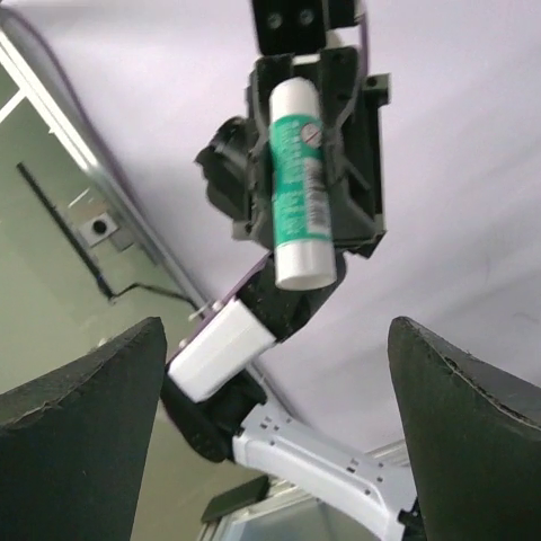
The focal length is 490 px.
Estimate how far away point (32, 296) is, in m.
1.123
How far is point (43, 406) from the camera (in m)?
0.080
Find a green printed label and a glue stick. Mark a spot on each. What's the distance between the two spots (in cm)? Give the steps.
Green printed label: at (301, 200), depth ~ 16.3 cm
Glue stick: at (303, 254), depth ~ 15.9 cm
Offset across the image ~ 1.8 cm
Depth offset = 16.3 - 15.9 = 0.4 cm
Total distance = sqrt(offset across the image**2 + depth offset**2) = sqrt(1.8**2 + 0.4**2) = 1.8 cm
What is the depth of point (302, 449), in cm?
50.1
